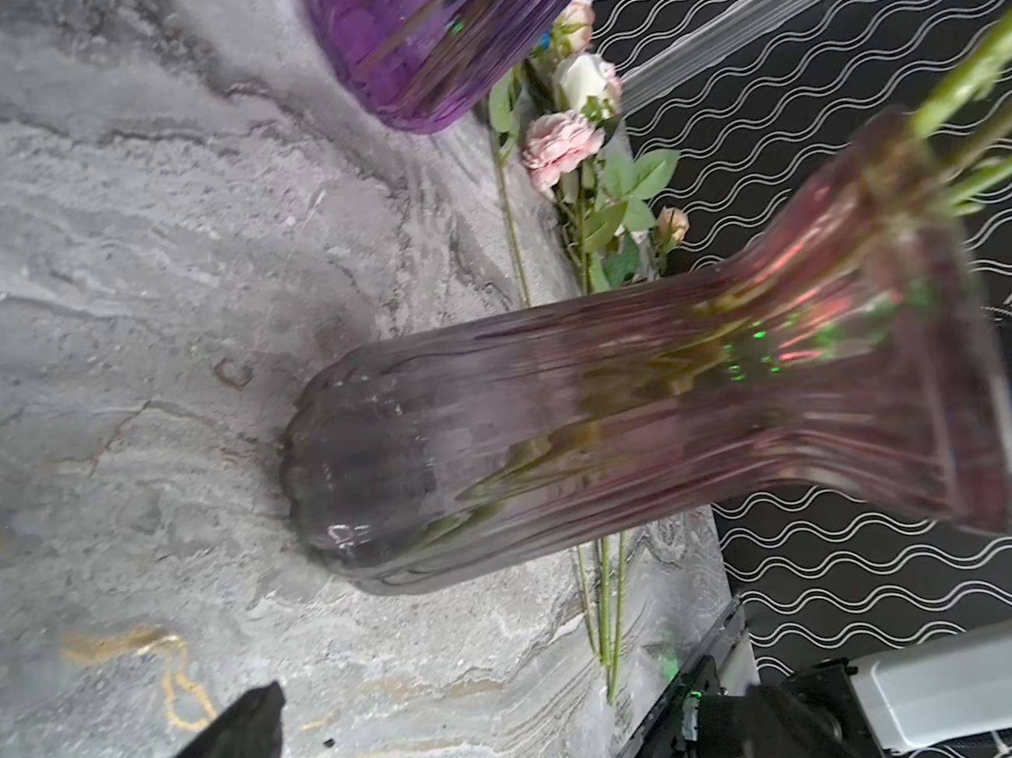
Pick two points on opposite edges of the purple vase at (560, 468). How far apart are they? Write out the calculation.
True size: about 19.9 cm
Edge pixels: (320, 561), (981, 306)
Size in the image = sqrt((981 - 320)^2 + (561 - 306)^2) = 708 px
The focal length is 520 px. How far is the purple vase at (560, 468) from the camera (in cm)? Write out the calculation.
Distance from the camera = focal length * true size / size in the image = 520 * 19.9 / 708 = 14.6 cm
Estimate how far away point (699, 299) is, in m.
0.14
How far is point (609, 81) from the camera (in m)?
0.50
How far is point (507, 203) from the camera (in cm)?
41.0
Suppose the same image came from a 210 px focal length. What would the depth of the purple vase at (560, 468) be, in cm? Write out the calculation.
Distance from the camera = focal length * true size / size in the image = 210 * 19.9 / 708 = 5.9 cm
